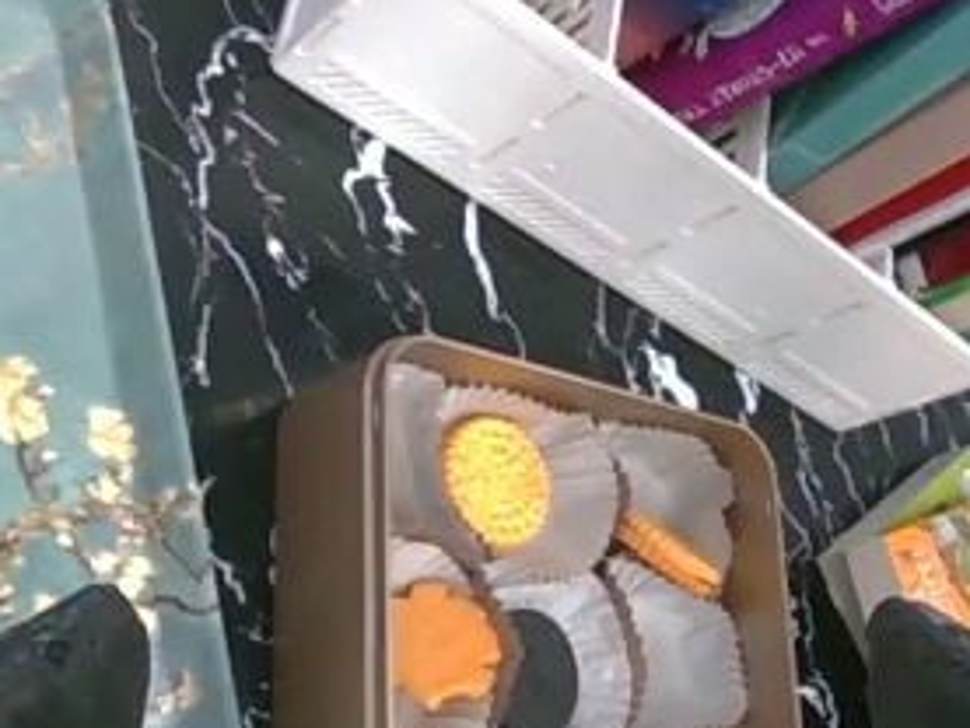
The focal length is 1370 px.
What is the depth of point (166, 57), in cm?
45.5
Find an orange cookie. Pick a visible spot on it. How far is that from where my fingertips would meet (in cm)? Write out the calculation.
Where the fingertips would meet: at (513, 634), depth ≈ 14.9 cm
Orange cookie: at (492, 460), depth ≈ 48.5 cm
Forward = object depth - fingertip depth = 48.5 - 14.9 = 33.6 cm
Right of the fingertips ≈ -1.2 cm
Down from the fingertips ≈ -1.8 cm
Total distance = √(forward² + right² + down²) = √(33.6² + (-1.2)² + (-1.8)²) = 33.7 cm
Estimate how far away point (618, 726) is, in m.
0.483
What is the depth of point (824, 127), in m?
0.503
